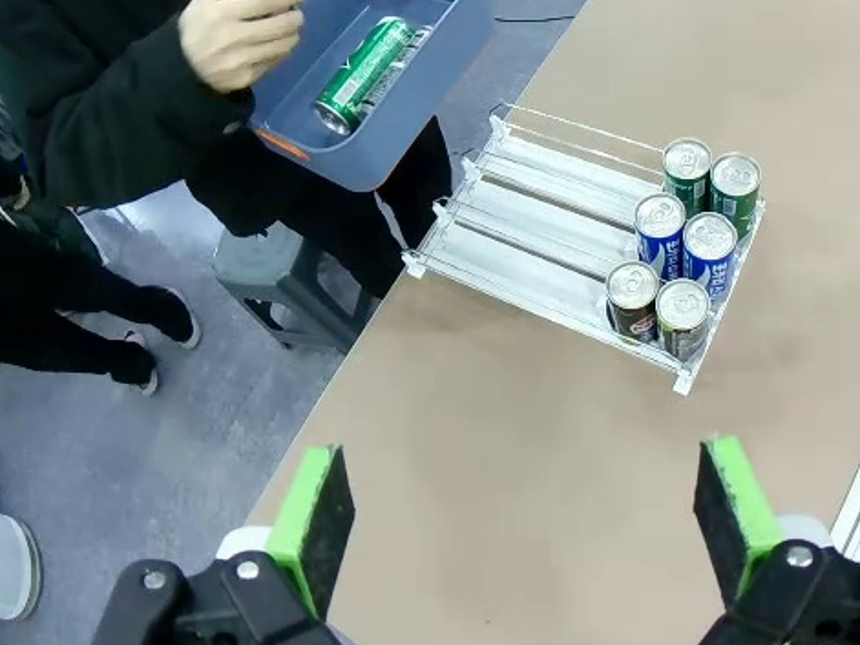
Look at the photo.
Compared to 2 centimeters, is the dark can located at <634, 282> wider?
yep

